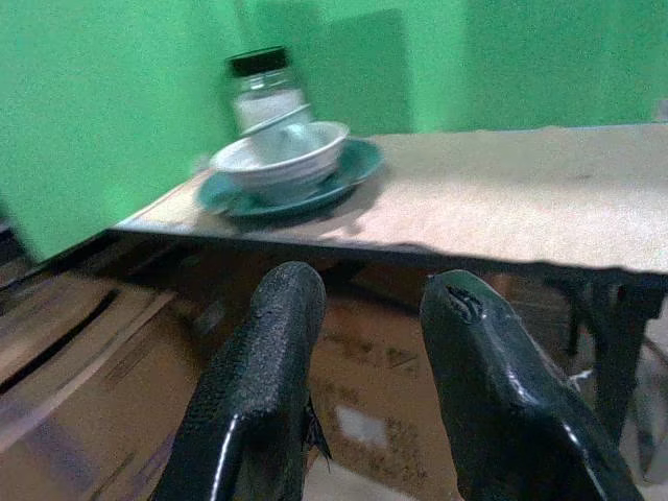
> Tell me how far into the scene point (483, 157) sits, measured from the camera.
approximately 51 cm
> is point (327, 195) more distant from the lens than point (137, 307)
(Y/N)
N
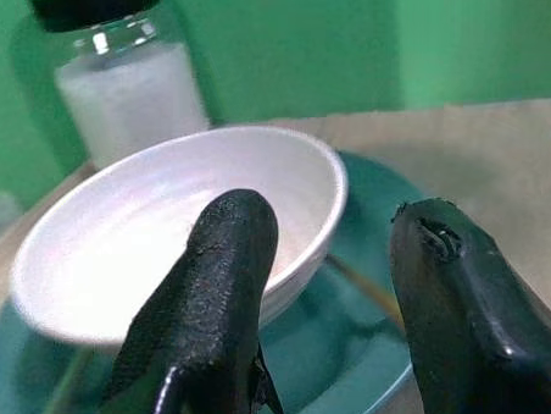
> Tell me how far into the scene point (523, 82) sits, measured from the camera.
approximately 38 cm
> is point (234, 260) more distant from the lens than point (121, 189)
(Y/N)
N
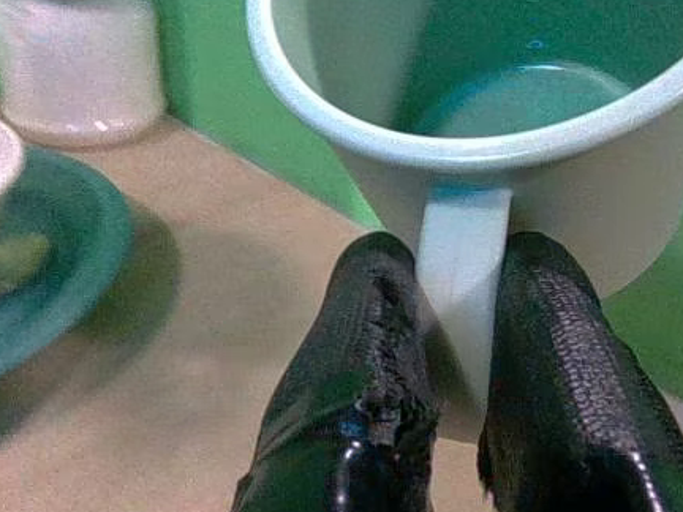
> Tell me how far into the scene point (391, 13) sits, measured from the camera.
approximately 14 cm
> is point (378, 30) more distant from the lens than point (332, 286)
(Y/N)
Y
